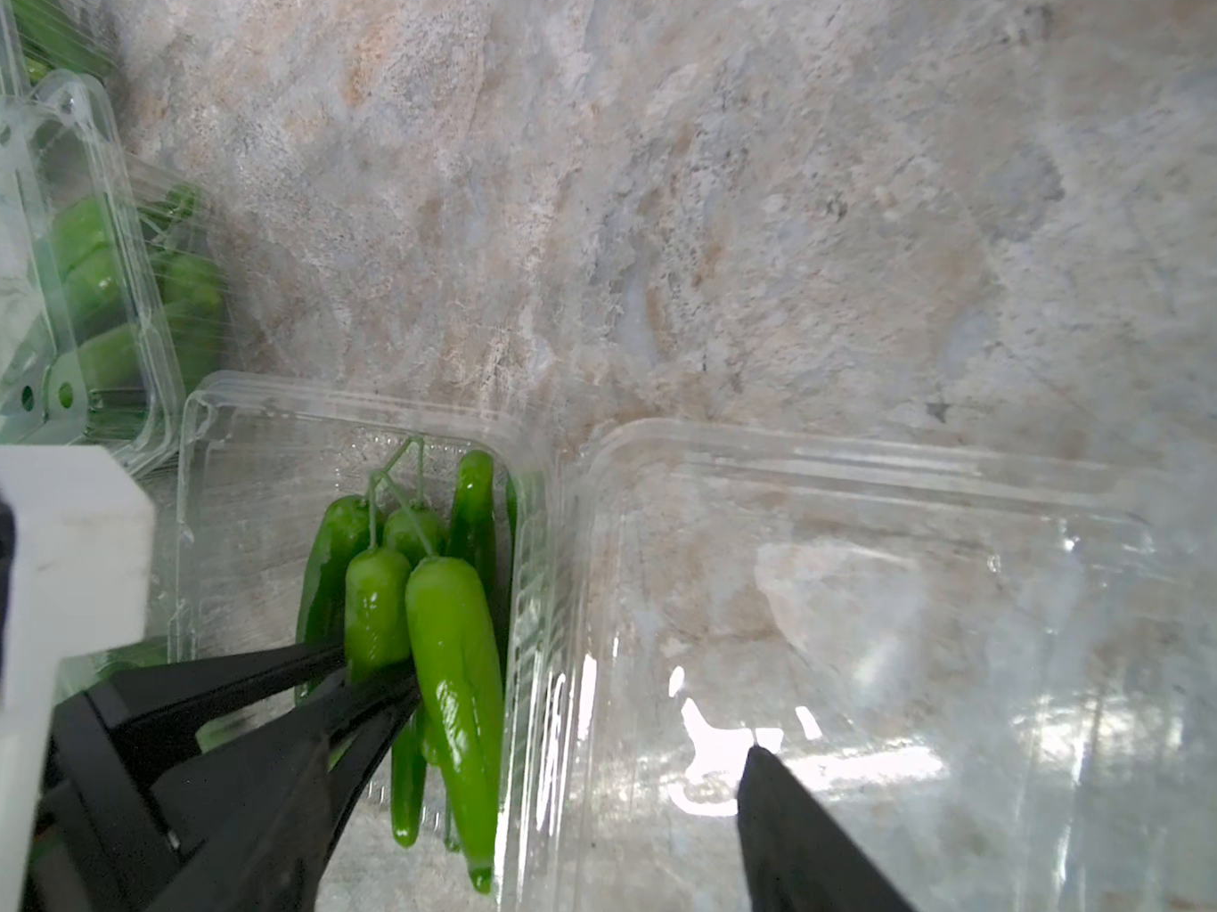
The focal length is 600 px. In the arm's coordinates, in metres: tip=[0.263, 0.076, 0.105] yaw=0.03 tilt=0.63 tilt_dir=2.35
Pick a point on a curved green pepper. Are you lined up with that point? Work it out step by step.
Curved green pepper: at (452, 641)
Spot straight below the gripper: (687, 612)
Error right in the picture ≈ -0.060 m
Error up in the picture ≈ -0.007 m
Picture right, in the arm's axes = (cos(yaw), sin(yaw)) = (cos(0.03), sin(0.03)) = (1.000, 0.030)
Picture up, in the arm's axes = (-sin(yaw), cos(yaw)) = (-0.030, 1.000)
Move = error right · picture right + error up · picture up = -0.060 · (1.000, 0.030) + (-0.007) · (-0.030, 1.000) = (-0.060, -0.009) m
New position = tip + move = (0.263, 0.076) + (-0.060, -0.009) = (0.203, 0.067) m
Length of the move = √((-0.060)² + (-0.009)²) = 0.061 m
Lined up (within 0.02 m)? 0.061 ≥ 0.02, so no
